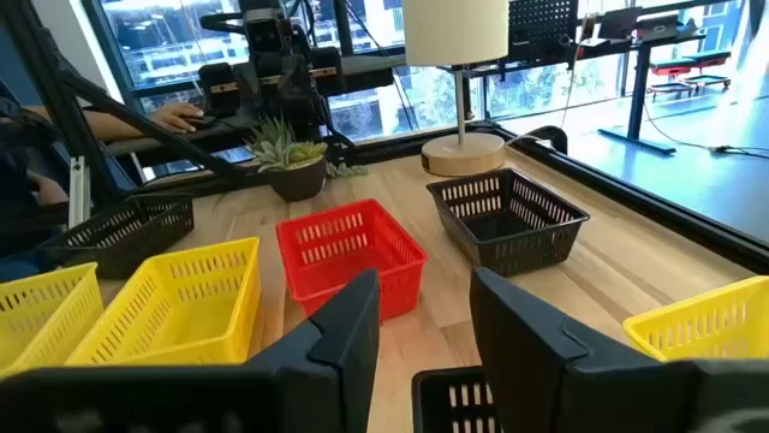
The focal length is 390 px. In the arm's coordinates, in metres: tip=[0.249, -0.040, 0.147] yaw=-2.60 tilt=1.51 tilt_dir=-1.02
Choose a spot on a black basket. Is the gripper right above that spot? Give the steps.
Black basket: at (511, 224)
Spot straight below the gripper: below the picture
Error right in the picture ≈ 0.115 m
Error up in the picture ≈ 0.333 m
Picture right, in the arm's axes = (cos(yaw), sin(yaw)) = (cos(-2.60), sin(-2.60)) = (-0.857, -0.516)
Picture up, in the arm's axes = (-sin(yaw), cos(yaw)) = (0.516, -0.857)
Move = error right * picture right + error up * picture up = 0.115 * (-0.857, -0.516) + 0.333 * (0.516, -0.857) = (0.073, -0.345) m
Target = tip + move = (0.249, -0.040) + (0.073, -0.345) = (0.322, -0.385) m
Distance to move = sqrt(0.073^2 + (-0.345)^2) = 0.353 m
Lined up (within 0.02 m)? 0.353 >= 0.02, so no
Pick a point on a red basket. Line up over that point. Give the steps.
Red basket: at (349, 239)
Spot straight below the gripper: below the picture
Error right in the picture ≈ -0.077 m
Error up in the picture ≈ 0.307 m
Picture right, in the arm's axes = (cos(yaw), sin(yaw)) = (cos(-2.60), sin(-2.60)) = (-0.857, -0.516)
Picture up, in the arm's axes = (-sin(yaw), cos(yaw)) = (0.516, -0.857)
Move = error right * picture right + error up * picture up = -0.077 * (-0.857, -0.516) + 0.307 * (0.516, -0.857) = (0.224, -0.223) m
Target = tip + move = (0.249, -0.040) + (0.224, -0.223) = (0.473, -0.263) m
Distance to move = sqrt(0.224^2 + (-0.223)^2) = 0.316 m
Already lined up (within 0.02 m)? 0.316 >= 0.02, so no
